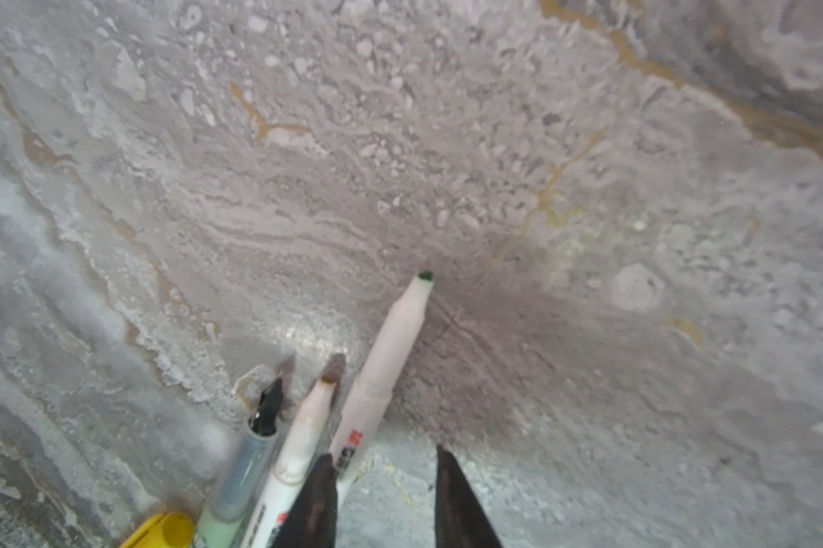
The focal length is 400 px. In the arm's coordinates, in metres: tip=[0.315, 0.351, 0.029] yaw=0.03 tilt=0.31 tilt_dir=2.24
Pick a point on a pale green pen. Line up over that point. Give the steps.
Pale green pen: pixel (251, 458)
Going straight down, the gripper lands at: (387, 440)
Gap right in the image ≈ -0.034 m
Gap up in the image ≈ -0.004 m
Image right, in the arm's axes = (cos(yaw), sin(yaw)) = (cos(0.03), sin(0.03)) = (1.000, 0.030)
Image up, in the arm's axes = (-sin(yaw), cos(yaw)) = (-0.030, 1.000)
Move = gap right * image right + gap up * image up = -0.034 * (1.000, 0.030) + (-0.004) * (-0.030, 1.000) = (-0.034, -0.005) m
Goal = tip + move = (0.315, 0.351) + (-0.034, -0.005) = (0.281, 0.346) m
Length of the move = sqrt((-0.034)^2 + (-0.005)^2) = 0.034 m
Lined up before moving (within 0.02 m)? 0.034 >= 0.02, so no
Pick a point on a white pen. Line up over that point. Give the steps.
White pen: pixel (369, 397)
Going straight down, the gripper lands at: (387, 440)
Gap right in the image ≈ -0.004 m
Gap up in the image ≈ 0.014 m
Image right, in the arm's axes = (cos(yaw), sin(yaw)) = (cos(0.03), sin(0.03)) = (1.000, 0.030)
Image up, in the arm's axes = (-sin(yaw), cos(yaw)) = (-0.030, 1.000)
Move = gap right * image right + gap up * image up = -0.004 * (1.000, 0.030) + 0.014 * (-0.030, 1.000) = (-0.004, 0.014) m
Goal = tip + move = (0.315, 0.351) + (-0.004, 0.014) = (0.311, 0.365) m
Length of the move = sqrt((-0.004)^2 + 0.014^2) = 0.015 m
Lined up before moving (within 0.02 m)? 0.015 < 0.02, so yes
